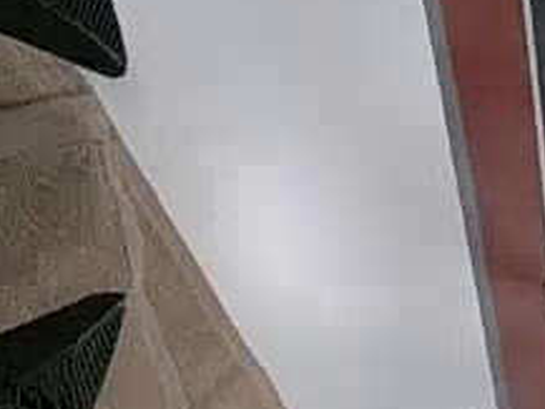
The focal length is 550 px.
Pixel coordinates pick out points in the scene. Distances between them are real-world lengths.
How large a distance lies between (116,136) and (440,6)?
6.715 ft

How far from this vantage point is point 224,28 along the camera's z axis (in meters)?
0.255

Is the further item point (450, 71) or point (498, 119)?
point (498, 119)

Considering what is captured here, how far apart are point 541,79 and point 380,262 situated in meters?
2.958

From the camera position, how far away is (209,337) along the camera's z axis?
0.891 feet

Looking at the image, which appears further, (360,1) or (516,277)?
(516,277)

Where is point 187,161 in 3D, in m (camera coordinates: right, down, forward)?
(-0.038, -0.019, 0.249)

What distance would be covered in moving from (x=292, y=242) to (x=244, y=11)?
0.411 feet

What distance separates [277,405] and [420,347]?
0.165m

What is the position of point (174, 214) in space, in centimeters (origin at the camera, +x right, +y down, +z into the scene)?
(-4.3, 0.4, 24.8)

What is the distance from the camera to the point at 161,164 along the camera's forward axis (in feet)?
0.790

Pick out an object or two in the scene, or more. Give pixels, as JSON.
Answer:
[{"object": "towel", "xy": [11, 224]}]

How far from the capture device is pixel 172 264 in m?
0.250

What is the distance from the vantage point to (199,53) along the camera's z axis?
247 millimetres

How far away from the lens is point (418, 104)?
387 millimetres

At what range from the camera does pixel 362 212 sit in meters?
0.352

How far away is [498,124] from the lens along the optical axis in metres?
2.505

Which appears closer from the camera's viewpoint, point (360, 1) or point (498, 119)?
point (360, 1)
